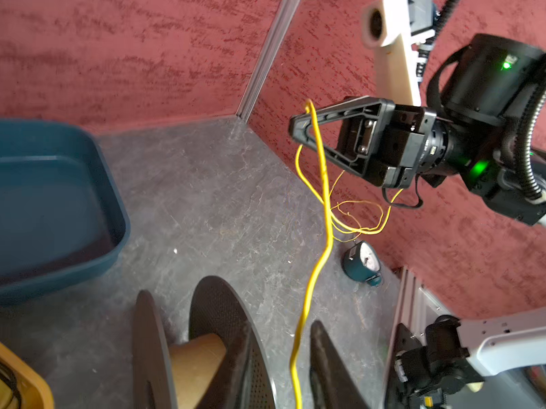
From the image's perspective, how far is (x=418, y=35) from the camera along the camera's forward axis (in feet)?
0.606

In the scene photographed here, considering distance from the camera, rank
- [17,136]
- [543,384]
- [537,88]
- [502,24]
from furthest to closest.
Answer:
1. [543,384]
2. [502,24]
3. [17,136]
4. [537,88]

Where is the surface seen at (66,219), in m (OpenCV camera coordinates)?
(-0.305, 0.021, 0.351)

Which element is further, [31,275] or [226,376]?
[31,275]

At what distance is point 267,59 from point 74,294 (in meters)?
0.712

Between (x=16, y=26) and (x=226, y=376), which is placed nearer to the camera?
(x=226, y=376)

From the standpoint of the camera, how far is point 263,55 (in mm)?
707

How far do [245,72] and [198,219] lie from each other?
48.8 centimetres

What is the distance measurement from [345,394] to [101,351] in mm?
341

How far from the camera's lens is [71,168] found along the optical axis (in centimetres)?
40.1

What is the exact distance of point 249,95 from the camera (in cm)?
78.9

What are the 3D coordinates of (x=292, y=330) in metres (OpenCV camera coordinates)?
(0.036, 0.212, 0.416)

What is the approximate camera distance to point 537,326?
12.15 inches

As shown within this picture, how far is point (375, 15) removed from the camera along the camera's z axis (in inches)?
7.49

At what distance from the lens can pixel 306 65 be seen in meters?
0.674

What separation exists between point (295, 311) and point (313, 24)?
687 mm

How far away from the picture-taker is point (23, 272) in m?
0.293
